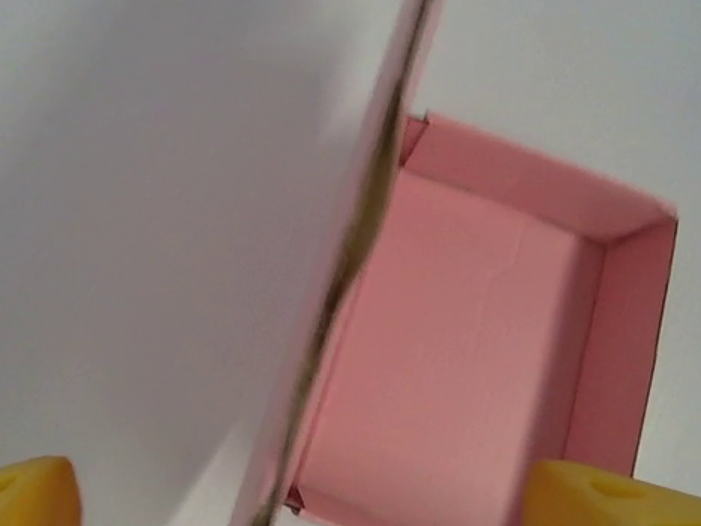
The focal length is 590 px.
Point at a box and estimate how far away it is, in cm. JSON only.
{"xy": [490, 351], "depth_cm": 25.1}
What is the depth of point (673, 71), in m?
0.307
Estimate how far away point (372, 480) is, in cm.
23.0
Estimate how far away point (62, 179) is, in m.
0.245
